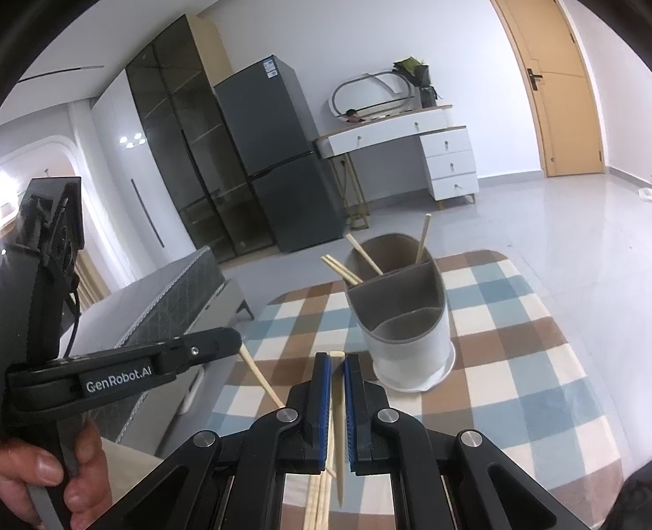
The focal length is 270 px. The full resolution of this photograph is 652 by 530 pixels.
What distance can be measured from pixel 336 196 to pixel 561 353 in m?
1.908

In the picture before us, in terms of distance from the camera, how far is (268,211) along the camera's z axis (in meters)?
1.891

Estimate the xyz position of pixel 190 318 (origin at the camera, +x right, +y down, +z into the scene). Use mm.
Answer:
(-549, 202, 978)

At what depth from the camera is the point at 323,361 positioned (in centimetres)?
11.0

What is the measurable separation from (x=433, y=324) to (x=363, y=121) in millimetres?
2030

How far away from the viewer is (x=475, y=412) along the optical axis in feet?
0.814

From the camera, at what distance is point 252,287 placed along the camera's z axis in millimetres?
1727

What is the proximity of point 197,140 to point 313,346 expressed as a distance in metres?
1.997

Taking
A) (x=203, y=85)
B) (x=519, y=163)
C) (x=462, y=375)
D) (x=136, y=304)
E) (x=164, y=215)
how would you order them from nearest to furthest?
(x=462, y=375)
(x=136, y=304)
(x=203, y=85)
(x=519, y=163)
(x=164, y=215)

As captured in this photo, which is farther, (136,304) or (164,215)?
(164,215)

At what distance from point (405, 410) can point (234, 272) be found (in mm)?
2021

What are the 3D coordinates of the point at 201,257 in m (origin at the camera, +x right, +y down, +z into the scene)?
(-0.561, -0.043, 1.128)

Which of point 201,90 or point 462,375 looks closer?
point 462,375

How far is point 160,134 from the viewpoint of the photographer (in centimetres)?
178.7

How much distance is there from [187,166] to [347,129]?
4.270 feet

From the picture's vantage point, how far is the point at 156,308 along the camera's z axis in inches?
32.38

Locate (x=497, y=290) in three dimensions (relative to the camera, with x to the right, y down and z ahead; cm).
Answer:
(30.8, 3.9, 41.5)

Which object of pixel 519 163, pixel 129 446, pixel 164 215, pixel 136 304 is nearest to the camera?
pixel 129 446

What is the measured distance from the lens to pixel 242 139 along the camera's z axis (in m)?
1.660

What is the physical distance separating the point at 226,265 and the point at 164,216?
0.784 metres

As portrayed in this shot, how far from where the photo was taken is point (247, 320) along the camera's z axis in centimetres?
136.3

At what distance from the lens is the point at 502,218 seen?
1.394 metres

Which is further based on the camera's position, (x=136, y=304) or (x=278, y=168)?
(x=278, y=168)
